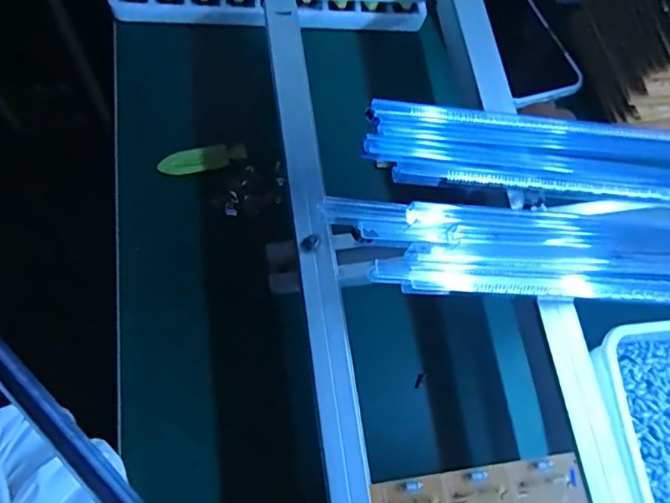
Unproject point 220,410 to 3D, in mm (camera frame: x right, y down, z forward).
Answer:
(-75, 104, 349)

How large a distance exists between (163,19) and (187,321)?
250mm

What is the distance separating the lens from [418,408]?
1.204ft

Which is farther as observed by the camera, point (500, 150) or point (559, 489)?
point (500, 150)

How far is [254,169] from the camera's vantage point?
0.406m

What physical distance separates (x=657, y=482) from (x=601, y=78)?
0.319 metres

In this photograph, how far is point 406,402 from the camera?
36.8 cm

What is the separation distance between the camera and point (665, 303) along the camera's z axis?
0.339 meters

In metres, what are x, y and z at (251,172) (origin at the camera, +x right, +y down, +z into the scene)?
(-0.063, -0.060, 0.405)

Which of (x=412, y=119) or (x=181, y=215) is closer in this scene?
(x=412, y=119)

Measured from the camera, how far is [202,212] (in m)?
0.394

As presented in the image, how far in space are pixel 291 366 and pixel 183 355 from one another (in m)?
0.074

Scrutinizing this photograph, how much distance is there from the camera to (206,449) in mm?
339

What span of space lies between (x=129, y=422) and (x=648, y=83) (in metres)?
0.443

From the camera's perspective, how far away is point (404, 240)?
1.179 ft

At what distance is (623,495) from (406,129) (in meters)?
0.238

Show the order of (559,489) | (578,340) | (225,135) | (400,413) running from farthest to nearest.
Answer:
(225,135) → (400,413) → (578,340) → (559,489)

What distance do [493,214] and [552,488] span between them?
16.4cm

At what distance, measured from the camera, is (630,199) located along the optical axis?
0.352 meters

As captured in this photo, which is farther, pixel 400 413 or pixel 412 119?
pixel 400 413

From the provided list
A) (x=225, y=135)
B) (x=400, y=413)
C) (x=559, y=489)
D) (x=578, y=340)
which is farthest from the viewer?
(x=225, y=135)

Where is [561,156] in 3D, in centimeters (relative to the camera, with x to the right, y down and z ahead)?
(15.0, -6.3, 35.0)

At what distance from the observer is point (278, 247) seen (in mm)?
374
